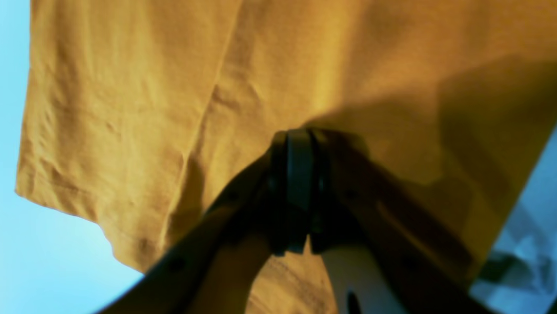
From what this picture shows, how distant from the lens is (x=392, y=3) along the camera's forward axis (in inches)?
3.60

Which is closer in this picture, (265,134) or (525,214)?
(525,214)

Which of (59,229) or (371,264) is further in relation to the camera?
(59,229)

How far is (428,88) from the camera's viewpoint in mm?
95

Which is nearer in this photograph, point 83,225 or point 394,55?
point 394,55

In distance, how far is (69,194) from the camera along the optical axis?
21.7 centimetres

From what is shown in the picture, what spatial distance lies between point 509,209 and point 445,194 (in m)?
0.021

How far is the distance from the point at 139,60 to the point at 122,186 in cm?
8.4

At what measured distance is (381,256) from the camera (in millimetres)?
61

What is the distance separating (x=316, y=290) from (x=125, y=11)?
0.167m

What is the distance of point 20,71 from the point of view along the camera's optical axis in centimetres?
19.6

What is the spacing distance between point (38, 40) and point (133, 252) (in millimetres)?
145

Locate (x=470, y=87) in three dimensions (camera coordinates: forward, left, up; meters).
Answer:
(0.089, -0.063, 0.023)

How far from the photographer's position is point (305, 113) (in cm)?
11.8

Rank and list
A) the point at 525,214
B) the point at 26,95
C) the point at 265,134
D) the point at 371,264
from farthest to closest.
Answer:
the point at 26,95
the point at 265,134
the point at 525,214
the point at 371,264

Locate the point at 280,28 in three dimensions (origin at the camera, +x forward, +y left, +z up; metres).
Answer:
(0.113, -0.001, 0.050)

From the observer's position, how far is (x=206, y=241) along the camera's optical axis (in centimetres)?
6.9

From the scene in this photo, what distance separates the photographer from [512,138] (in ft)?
0.290

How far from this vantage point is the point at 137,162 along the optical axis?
174 mm

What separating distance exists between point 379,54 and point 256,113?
5.7 cm

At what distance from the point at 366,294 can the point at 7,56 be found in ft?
0.855

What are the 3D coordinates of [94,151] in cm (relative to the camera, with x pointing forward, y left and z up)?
(19.0, 11.8, 0.4)

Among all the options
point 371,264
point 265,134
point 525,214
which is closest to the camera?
point 371,264
